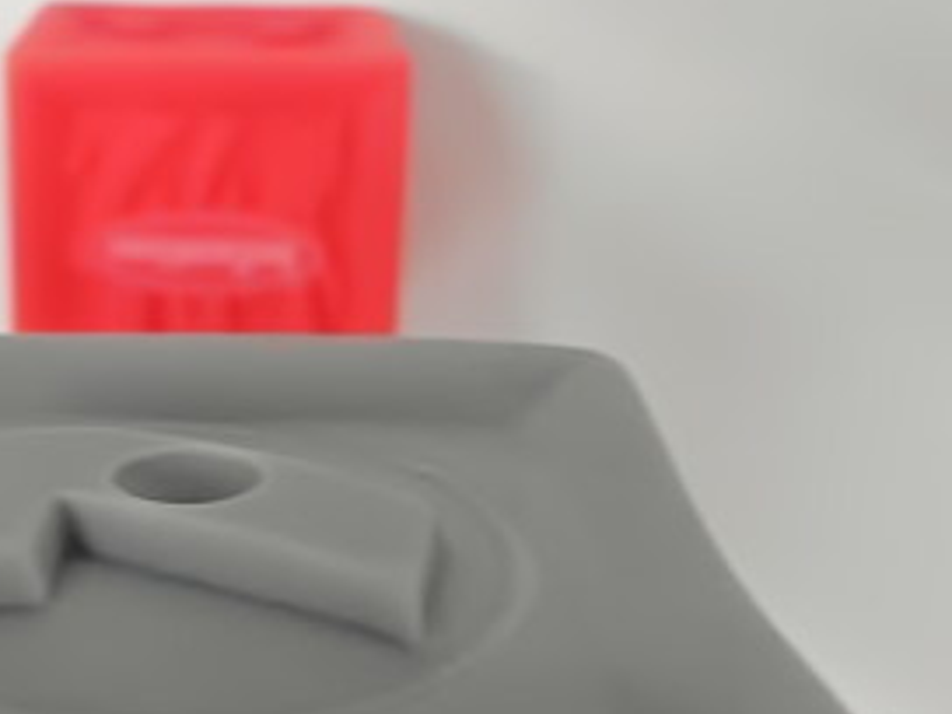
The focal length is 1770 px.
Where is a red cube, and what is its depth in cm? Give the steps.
Location: (208, 155)
Opposite edges: (15, 168), (404, 168)
Apparent span = 404 − 15 = 389 px
Actual span ≈ 5.3 cm
Distance = focal length × actual span / apparent span = 1770 × 5.3 / 389 = 24.1 cm
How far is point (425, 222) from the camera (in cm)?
29.4
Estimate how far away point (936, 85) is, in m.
0.29
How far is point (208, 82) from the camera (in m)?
0.24
